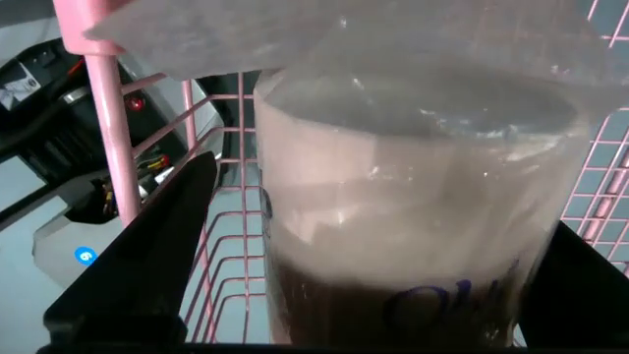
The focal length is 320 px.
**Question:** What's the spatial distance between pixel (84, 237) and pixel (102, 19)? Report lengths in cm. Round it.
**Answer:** ~75 centimeters

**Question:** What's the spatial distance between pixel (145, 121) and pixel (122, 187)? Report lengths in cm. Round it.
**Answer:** ~57 centimeters

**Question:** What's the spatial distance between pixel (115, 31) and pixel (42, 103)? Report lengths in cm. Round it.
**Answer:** ~67 centimeters

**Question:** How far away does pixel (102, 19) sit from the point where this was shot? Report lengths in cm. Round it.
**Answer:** ~8 centimeters

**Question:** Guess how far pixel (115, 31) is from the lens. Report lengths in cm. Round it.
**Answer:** ~9 centimeters

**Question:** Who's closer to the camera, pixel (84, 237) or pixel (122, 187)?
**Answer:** pixel (122, 187)

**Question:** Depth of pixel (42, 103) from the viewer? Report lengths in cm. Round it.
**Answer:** ~58 centimeters

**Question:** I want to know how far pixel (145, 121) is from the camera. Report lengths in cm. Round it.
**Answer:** ~60 centimeters

